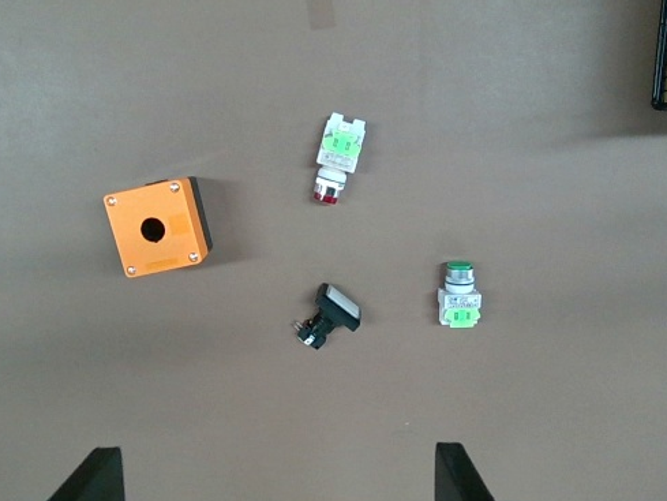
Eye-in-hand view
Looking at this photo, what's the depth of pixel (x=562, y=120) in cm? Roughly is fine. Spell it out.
fifty-three centimetres
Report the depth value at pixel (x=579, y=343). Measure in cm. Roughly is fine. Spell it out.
fifty-eight centimetres
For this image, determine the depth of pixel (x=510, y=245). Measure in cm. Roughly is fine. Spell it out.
fifty-five centimetres
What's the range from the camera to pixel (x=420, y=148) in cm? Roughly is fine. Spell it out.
fifty-two centimetres
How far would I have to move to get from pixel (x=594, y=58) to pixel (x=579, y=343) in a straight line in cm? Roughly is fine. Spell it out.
twenty-nine centimetres
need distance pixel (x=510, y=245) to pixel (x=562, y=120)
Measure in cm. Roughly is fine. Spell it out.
thirteen centimetres
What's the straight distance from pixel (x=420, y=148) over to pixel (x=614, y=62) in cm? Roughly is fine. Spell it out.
twenty centimetres
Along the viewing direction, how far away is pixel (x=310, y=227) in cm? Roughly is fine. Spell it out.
fifty-four centimetres
